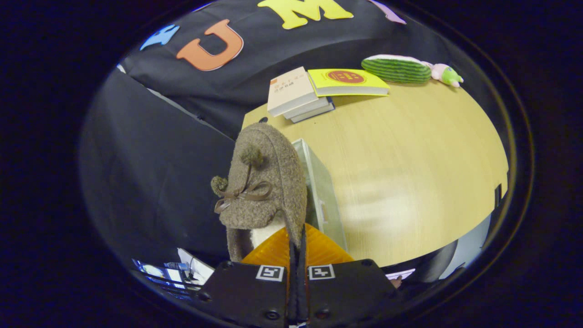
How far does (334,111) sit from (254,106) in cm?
49.6

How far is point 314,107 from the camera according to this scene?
448 mm

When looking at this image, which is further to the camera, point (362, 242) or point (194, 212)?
point (194, 212)

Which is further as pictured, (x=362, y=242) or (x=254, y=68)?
(x=254, y=68)

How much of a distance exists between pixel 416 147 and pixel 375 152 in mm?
122

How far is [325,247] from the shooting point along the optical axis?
99 millimetres

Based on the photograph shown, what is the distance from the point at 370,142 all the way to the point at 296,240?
365 millimetres

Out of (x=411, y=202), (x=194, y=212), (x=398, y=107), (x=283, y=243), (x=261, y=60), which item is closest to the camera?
(x=283, y=243)

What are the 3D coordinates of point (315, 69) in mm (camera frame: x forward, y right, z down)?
(527, 83, -525)

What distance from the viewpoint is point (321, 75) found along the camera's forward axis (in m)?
0.422

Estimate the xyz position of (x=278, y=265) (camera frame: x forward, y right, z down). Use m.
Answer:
(0.077, -0.012, 0.071)

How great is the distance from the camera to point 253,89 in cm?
62.9

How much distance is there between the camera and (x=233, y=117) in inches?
31.92

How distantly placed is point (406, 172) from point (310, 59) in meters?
0.626

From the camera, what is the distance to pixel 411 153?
0.305 metres

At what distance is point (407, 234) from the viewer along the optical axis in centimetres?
24.8

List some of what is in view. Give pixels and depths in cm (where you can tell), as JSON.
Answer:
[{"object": "clear storage box", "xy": [321, 191]}, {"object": "wooden table", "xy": [410, 159], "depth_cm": 30.4}]

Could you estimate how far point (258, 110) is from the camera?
695 millimetres
